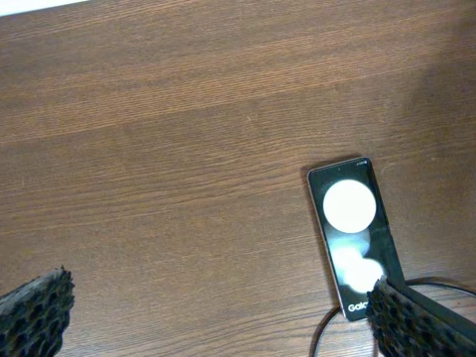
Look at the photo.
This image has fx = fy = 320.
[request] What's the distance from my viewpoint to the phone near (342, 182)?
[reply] roughly 34.5 cm
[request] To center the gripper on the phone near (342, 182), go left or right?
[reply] right
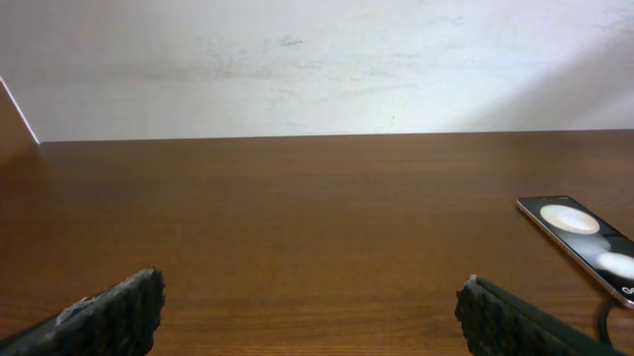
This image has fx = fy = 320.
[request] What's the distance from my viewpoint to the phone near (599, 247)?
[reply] roughly 32.7 cm
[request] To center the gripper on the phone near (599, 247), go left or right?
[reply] right
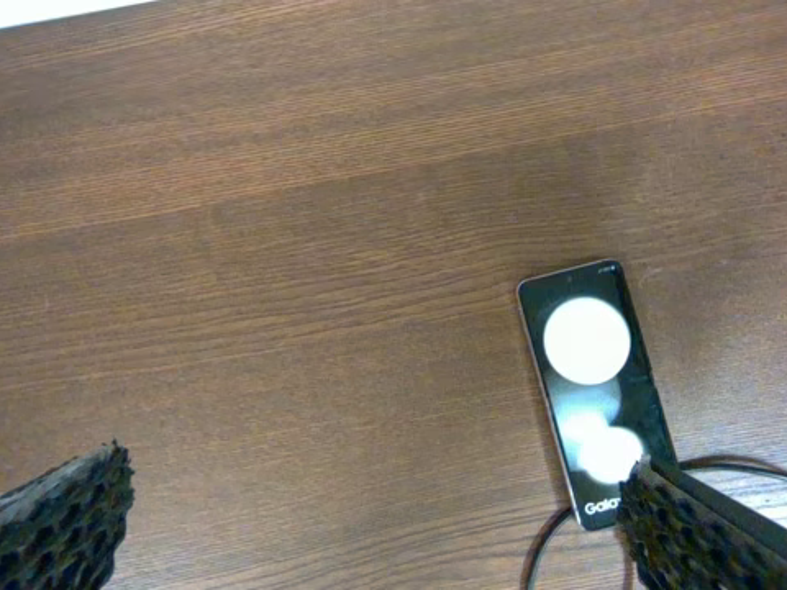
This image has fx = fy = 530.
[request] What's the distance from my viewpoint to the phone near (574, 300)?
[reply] roughly 34.6 cm
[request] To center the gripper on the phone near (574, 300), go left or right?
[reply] right
